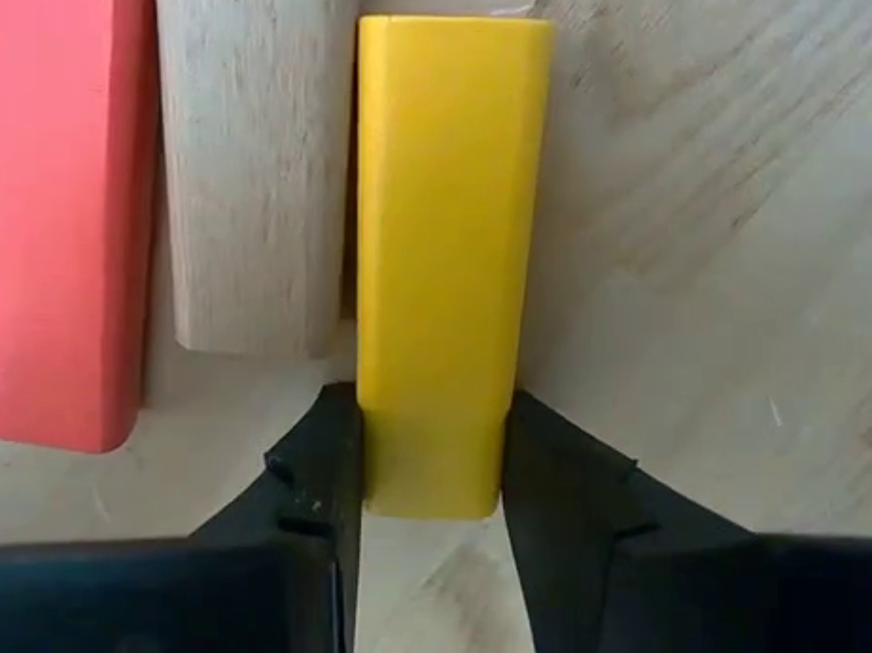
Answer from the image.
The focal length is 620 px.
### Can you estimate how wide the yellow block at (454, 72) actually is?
23 mm

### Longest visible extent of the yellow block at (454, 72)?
71 mm

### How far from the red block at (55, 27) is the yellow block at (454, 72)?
50 mm

